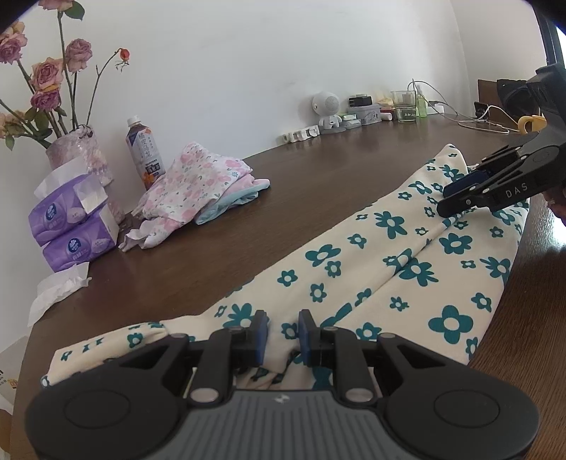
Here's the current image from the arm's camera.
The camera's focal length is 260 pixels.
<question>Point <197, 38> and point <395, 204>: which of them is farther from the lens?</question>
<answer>point <197, 38></answer>
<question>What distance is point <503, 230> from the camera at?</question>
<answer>6.8 inches</answer>
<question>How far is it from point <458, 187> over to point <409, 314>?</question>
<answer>6.8 inches</answer>
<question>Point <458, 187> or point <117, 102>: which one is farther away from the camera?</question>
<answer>point <117, 102></answer>
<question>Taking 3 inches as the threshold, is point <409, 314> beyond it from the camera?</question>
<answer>yes</answer>
